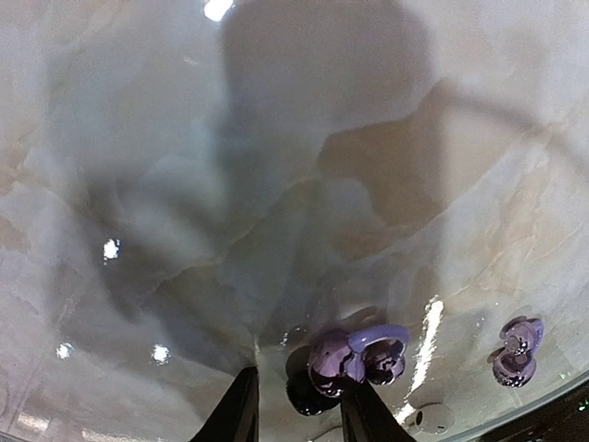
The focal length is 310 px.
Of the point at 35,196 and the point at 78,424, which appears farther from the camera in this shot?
the point at 78,424

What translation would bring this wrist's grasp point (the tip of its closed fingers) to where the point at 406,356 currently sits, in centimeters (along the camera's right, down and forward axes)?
(3.6, -0.7, 0.1)

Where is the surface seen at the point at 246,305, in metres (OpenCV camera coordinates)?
(-0.012, 0.021, 0.076)

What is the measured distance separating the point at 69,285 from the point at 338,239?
0.073 metres

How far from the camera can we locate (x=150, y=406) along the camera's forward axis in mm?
105

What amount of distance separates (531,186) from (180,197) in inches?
3.29

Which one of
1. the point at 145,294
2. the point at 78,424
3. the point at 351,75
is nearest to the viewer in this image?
the point at 351,75

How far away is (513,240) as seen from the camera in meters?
0.073

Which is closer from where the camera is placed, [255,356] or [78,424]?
[255,356]

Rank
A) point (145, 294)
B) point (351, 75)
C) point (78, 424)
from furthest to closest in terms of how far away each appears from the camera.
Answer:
point (78, 424) > point (145, 294) > point (351, 75)

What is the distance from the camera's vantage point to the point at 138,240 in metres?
0.065

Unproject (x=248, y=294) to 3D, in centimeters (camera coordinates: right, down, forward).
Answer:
(-1.1, 1.8, 7.4)

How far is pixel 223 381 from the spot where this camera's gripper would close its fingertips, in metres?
0.026

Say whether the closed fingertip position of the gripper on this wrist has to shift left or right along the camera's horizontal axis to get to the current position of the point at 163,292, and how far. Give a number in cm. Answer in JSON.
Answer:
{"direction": "left", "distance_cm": 3.4}

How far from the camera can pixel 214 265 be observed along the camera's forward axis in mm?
69

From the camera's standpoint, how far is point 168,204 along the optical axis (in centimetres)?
6.1

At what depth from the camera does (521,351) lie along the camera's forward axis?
3.40 inches

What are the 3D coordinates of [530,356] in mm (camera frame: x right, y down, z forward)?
(92, 54, 91)

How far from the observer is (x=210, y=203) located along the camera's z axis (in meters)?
0.061

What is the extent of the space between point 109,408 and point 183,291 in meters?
0.096

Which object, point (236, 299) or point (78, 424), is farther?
point (78, 424)

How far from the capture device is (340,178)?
0.061m

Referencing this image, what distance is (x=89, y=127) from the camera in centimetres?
5.1

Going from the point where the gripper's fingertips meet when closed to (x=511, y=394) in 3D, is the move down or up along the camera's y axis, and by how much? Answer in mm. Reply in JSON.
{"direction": "down", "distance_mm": 50}

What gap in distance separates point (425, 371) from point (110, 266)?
0.359 ft

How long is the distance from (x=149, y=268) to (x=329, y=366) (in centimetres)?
5.4

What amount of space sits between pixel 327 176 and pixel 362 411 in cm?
5.7
